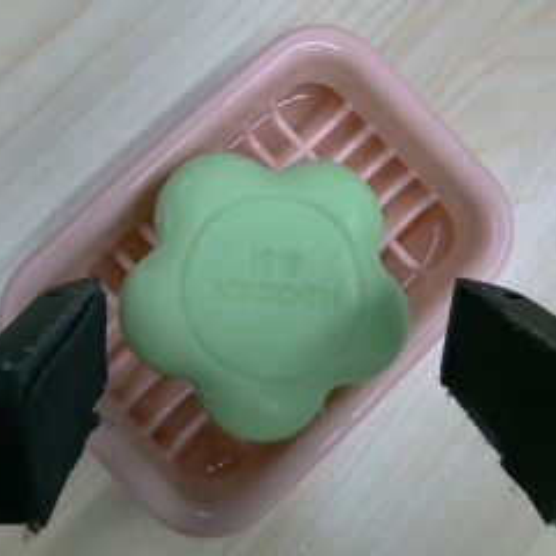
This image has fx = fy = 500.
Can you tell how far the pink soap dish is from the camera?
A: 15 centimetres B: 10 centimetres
A
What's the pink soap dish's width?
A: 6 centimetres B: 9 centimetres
B
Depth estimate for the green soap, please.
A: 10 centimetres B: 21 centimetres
A
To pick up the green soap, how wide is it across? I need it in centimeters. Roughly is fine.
6 centimetres
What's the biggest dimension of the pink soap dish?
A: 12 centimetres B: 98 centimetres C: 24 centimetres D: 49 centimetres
A
